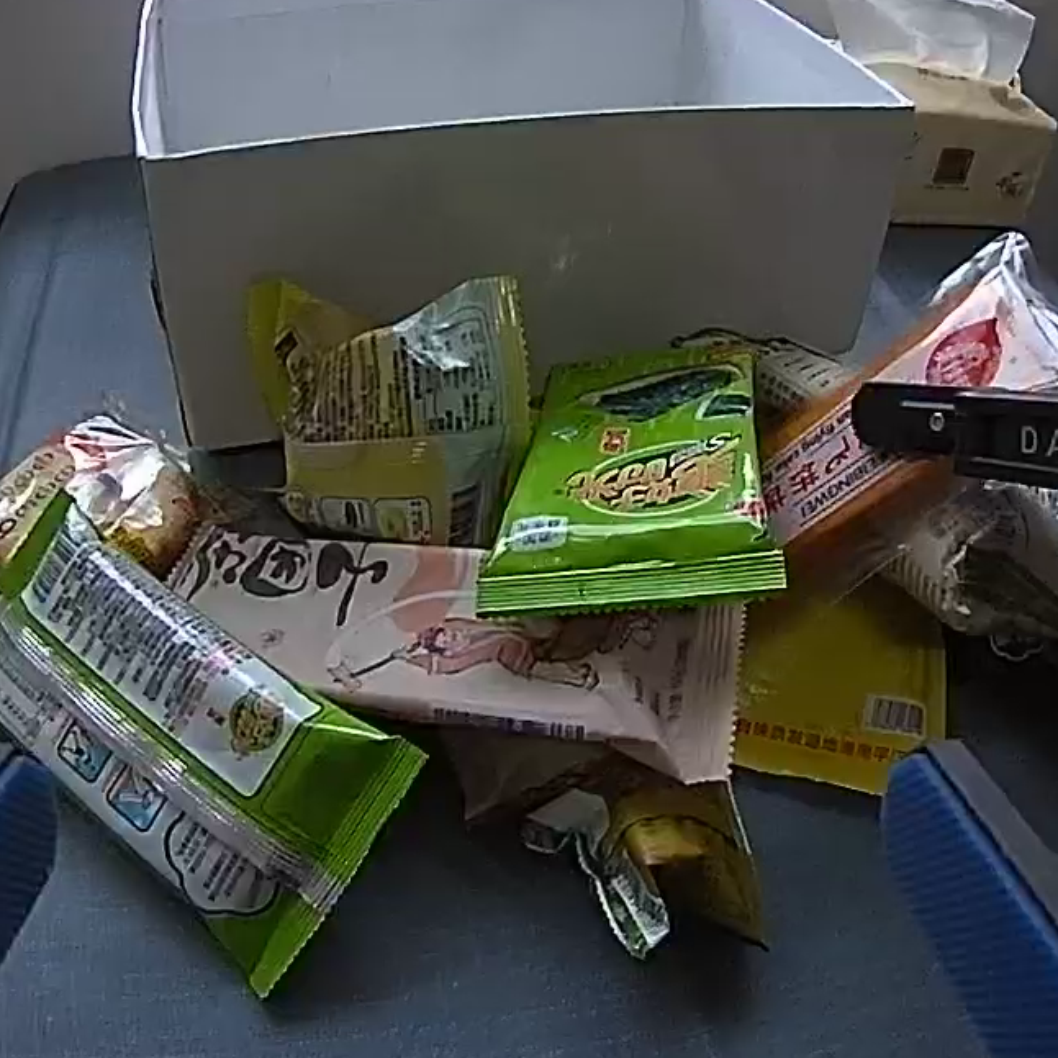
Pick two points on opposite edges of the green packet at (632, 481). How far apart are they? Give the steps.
Physical size ≈ 7.0 cm
Edges: (511, 495), (756, 467)
Size in the image = sqrt((756 - 511)^2 + (495 - 467)^2) = 247 px
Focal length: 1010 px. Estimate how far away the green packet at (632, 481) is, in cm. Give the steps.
Depth = focal length * physical size / size in the image = 1010 * 7.0 / 247 = 28.6 cm
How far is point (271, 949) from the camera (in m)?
0.238
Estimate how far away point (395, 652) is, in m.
0.277
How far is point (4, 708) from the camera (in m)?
0.275
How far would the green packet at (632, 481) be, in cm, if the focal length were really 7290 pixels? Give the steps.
Depth = focal length * physical size / size in the image = 7290 * 7.0 / 247 = 206.6 cm
